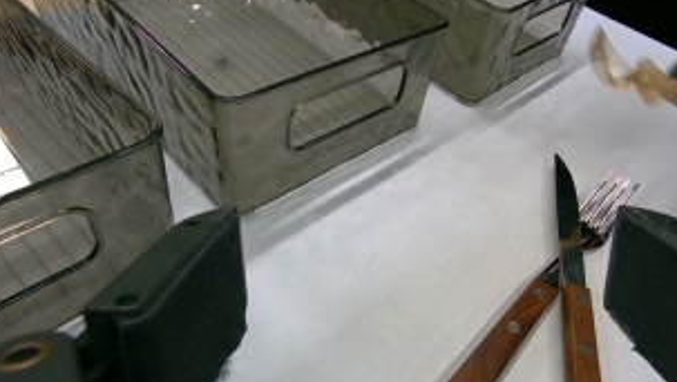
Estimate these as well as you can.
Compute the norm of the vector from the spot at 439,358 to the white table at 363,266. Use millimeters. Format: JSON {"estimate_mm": 59}
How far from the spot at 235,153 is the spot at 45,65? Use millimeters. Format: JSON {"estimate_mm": 111}
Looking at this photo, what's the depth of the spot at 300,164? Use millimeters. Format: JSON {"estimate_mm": 265}
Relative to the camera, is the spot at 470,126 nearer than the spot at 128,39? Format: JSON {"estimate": false}
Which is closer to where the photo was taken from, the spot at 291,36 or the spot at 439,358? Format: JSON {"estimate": "spot at 439,358"}
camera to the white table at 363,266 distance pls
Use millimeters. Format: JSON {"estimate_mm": 247}
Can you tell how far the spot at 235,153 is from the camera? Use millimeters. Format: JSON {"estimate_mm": 229}
